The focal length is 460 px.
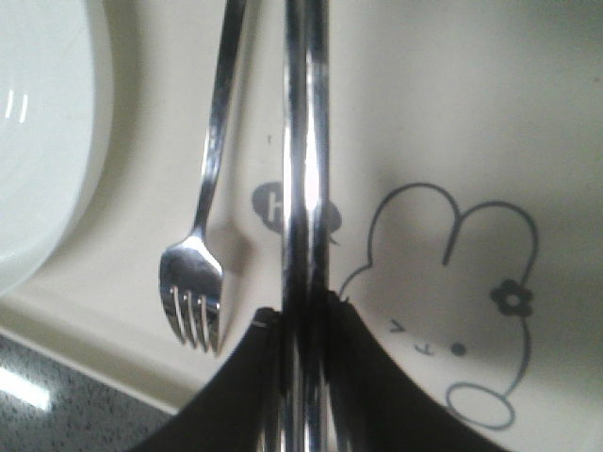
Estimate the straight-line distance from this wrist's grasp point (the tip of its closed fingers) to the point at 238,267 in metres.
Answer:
0.057

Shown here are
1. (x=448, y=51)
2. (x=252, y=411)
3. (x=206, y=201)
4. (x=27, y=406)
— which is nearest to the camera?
(x=252, y=411)

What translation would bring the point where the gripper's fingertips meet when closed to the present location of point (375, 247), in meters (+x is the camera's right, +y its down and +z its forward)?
(0.022, -0.022, 0.033)

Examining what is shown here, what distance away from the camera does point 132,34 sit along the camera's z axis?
0.526 ft

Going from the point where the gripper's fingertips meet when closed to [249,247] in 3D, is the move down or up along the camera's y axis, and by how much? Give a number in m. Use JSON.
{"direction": "up", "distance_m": 0.021}

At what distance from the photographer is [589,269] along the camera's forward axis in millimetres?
132

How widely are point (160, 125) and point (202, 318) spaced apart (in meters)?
0.070

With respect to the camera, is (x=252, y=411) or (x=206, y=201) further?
(x=206, y=201)

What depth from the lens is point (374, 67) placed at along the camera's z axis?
5.46 inches

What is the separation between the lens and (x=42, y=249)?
178 millimetres

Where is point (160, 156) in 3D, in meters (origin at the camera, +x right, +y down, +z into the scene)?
(-0.049, -0.021, 0.167)

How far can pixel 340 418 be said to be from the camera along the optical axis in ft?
0.315

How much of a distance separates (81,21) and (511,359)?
17.9 centimetres

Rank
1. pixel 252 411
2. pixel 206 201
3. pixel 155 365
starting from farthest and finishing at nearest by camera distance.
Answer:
pixel 155 365, pixel 206 201, pixel 252 411

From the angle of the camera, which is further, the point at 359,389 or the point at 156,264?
the point at 156,264

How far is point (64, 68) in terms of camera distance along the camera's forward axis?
0.551 feet

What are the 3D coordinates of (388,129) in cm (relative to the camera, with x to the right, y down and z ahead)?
(2.7, -2.6, 14.1)

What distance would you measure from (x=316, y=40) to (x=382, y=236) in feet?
0.224

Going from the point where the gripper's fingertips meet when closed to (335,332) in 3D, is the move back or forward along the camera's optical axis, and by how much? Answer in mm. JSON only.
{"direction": "back", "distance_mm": 18}

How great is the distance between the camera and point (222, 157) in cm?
15.9

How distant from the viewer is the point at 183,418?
2.75 inches

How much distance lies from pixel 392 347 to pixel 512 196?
61 mm

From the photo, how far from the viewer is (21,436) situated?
0.229 metres

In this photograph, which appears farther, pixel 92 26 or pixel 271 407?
pixel 92 26

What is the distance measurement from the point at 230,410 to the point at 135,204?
12.0cm

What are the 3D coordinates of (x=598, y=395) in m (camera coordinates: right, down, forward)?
(0.088, 0.053, 0.137)

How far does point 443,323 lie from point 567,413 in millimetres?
45
